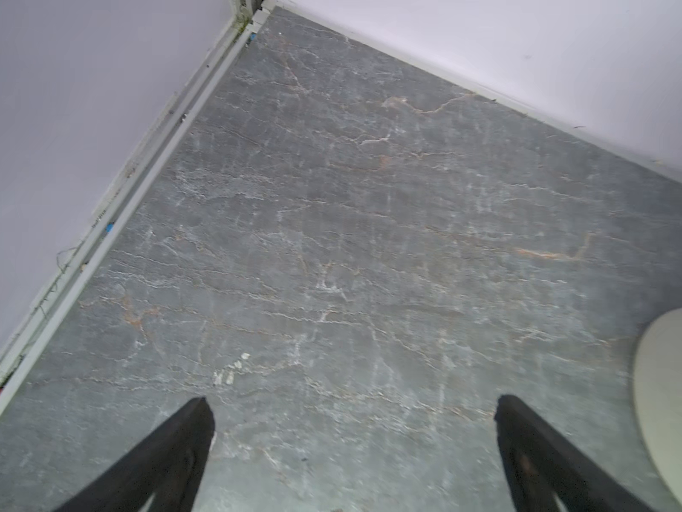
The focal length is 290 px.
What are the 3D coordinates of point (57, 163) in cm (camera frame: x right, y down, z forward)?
(-26.1, -8.0, 27.0)

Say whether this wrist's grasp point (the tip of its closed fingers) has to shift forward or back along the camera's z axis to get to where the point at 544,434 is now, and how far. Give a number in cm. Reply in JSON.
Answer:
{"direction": "back", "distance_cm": 2.2}

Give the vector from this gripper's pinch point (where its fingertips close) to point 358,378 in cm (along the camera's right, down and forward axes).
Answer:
(1.6, 6.1, 18.6)

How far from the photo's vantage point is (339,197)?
333 millimetres

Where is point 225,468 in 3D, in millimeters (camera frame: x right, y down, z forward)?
(-99, 170, 252)

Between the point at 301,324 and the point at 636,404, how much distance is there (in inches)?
14.12

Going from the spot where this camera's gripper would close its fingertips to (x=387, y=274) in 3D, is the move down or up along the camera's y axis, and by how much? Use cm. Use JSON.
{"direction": "up", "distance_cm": 3.1}

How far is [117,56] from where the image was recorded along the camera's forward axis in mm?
284

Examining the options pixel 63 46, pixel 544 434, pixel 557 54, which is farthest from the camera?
pixel 557 54

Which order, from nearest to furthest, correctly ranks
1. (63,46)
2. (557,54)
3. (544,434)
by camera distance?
1. (544,434)
2. (63,46)
3. (557,54)

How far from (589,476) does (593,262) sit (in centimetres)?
38.4

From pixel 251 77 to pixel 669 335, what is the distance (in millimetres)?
549

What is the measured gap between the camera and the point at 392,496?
0.26m

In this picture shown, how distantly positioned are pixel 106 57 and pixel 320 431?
1.252 feet

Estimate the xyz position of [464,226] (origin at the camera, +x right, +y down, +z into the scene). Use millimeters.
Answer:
(148, -33, 338)

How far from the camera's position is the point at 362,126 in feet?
1.19

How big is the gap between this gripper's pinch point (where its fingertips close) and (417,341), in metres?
0.22

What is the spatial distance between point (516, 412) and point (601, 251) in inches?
14.99

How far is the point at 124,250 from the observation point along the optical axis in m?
0.29

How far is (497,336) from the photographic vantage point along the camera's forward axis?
0.30 metres

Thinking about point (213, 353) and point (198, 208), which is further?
point (198, 208)

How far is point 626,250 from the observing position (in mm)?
350

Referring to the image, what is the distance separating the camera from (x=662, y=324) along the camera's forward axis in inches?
12.23

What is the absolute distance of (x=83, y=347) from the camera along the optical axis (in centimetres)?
26.6

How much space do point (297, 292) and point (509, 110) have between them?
0.37m

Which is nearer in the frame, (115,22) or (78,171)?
(115,22)

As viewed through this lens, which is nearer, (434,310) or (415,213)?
(434,310)
